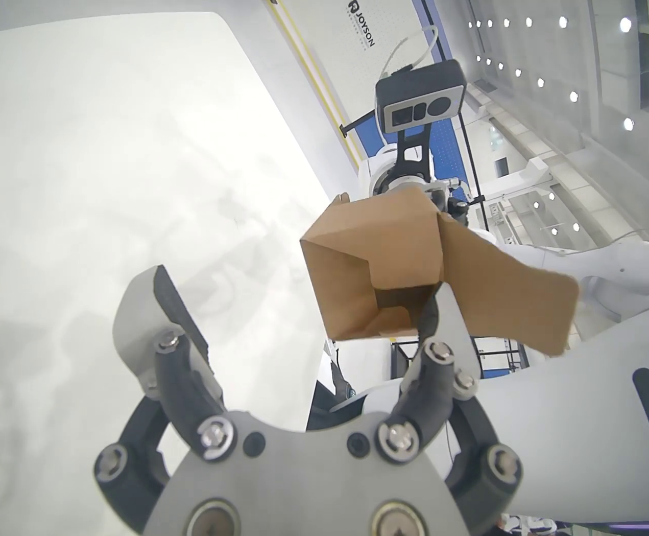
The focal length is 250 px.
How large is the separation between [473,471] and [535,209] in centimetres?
639.9

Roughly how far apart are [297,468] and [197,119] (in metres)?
0.441

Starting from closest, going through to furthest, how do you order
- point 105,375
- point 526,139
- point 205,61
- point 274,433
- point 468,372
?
1. point 274,433
2. point 468,372
3. point 105,375
4. point 205,61
5. point 526,139

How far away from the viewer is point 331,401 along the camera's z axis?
856mm

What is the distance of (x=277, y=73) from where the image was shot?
6.279 ft

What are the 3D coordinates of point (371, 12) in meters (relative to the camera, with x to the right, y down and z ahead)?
(0.427, -2.258, 2.066)

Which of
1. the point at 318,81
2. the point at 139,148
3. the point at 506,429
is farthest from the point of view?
the point at 318,81

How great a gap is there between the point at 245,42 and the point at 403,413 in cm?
232.6

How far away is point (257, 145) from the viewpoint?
1.530ft

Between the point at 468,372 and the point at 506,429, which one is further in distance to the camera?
the point at 506,429

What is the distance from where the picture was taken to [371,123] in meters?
2.735

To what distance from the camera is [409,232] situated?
0.131 m

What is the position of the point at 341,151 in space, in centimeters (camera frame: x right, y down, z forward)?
(18.8, -130.2, 275.3)

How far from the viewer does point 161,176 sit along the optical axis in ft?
0.933

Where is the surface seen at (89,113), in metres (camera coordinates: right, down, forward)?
(-0.244, -0.162, 0.224)

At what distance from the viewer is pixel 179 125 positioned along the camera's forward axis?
32.1cm

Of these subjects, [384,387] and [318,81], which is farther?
[318,81]

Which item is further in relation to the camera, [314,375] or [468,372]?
[314,375]

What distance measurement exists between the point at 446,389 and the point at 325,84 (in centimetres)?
318.8

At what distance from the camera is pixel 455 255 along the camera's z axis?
126 mm

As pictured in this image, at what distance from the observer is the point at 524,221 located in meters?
4.910

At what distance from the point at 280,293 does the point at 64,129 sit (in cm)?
33.9

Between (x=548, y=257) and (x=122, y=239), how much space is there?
25.70 inches
